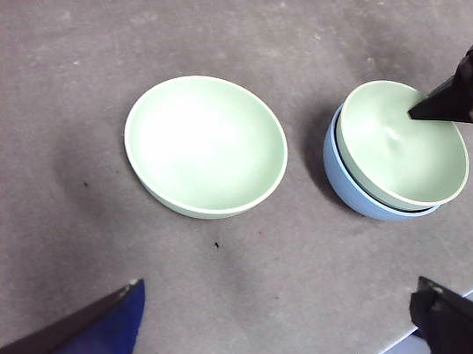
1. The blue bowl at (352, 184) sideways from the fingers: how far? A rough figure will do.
Right by 7 centimeters.
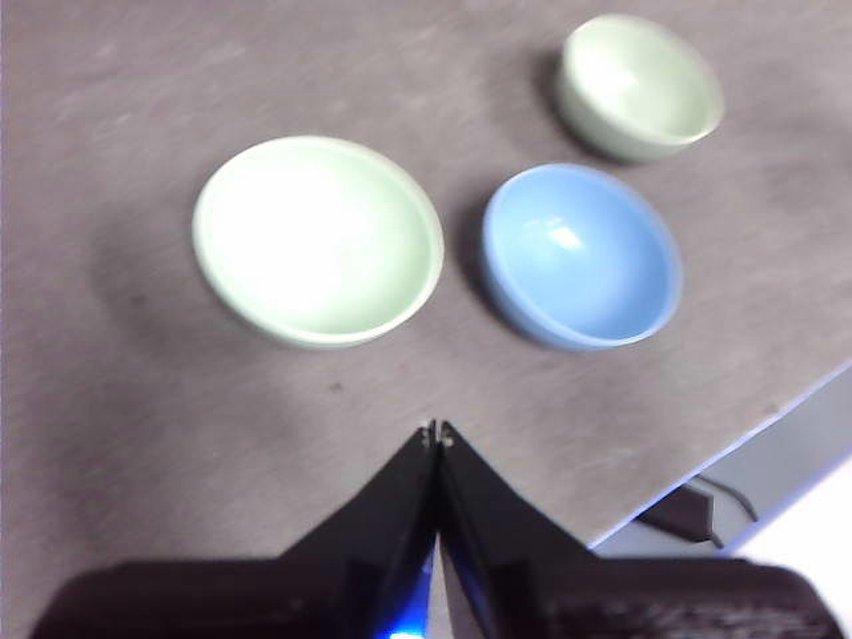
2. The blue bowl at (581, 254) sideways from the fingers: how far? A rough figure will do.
Right by 11 centimeters.
